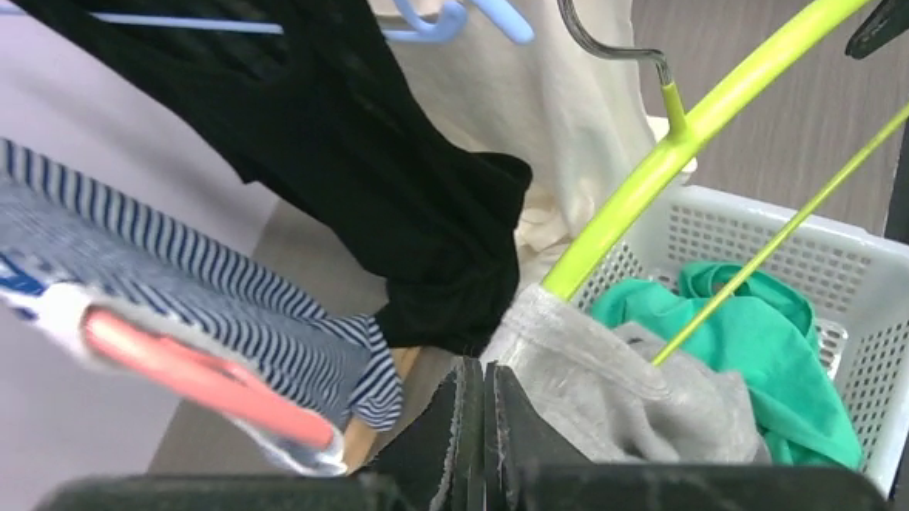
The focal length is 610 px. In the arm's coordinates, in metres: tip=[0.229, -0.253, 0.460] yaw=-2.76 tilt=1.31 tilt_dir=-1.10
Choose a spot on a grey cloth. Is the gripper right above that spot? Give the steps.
Grey cloth: at (622, 409)
Going straight down, the gripper lands at: (650, 509)
Offset right in the picture ≈ 0.021 m (measured in the arm's xy plane; from this camera angle, the point appears left of the landing spot)
Offset up in the picture ≈ 0.013 m
Picture right, in the arm's axes = (cos(yaw), sin(yaw)) = (cos(-2.76), sin(-2.76)) = (-0.928, -0.372)
Picture up, in the arm's axes = (-sin(yaw), cos(yaw)) = (0.372, -0.928)
Move = offset right · picture right + offset up · picture up = 0.021 · (-0.928, -0.372) + 0.013 · (0.372, -0.928) = (-0.015, -0.020) m
New position = tip + move = (0.229, -0.253) + (-0.015, -0.020) = (0.214, -0.273) m
Distance to move = √((-0.015)² + (-0.020)²) = 0.025 m
Lined up (within 0.02 m)? 0.025 ≥ 0.02, so no
